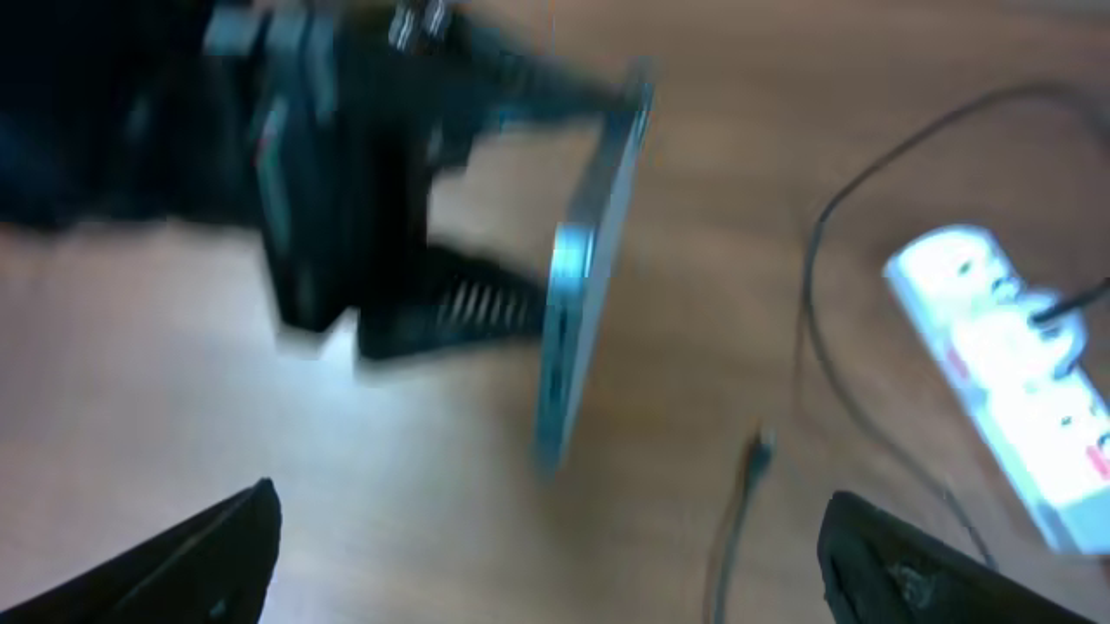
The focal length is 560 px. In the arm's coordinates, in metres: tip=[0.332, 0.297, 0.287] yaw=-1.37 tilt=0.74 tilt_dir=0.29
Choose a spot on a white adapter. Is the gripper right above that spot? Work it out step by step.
White adapter: at (1008, 357)
Where the gripper would land: (586, 496)
Gap right in the picture ≈ 0.247 m
Gap up in the picture ≈ 0.078 m
Picture right, in the arm's axes = (cos(yaw), sin(yaw)) = (cos(-1.37), sin(-1.37)) = (0.199, -0.980)
Picture up, in the arm's axes = (-sin(yaw), cos(yaw)) = (0.980, 0.199)
Move = gap right × picture right + gap up × picture up = 0.247 × (0.199, -0.980) + 0.078 × (0.980, 0.199) = (0.126, -0.227) m
Target = tip + move = (0.332, 0.297) + (0.126, -0.227) = (0.458, 0.070) m
Length of the move = √(0.126² + (-0.227)²) = 0.260 m
Lined up (within 0.02 m)? 0.260 ≥ 0.02, so no
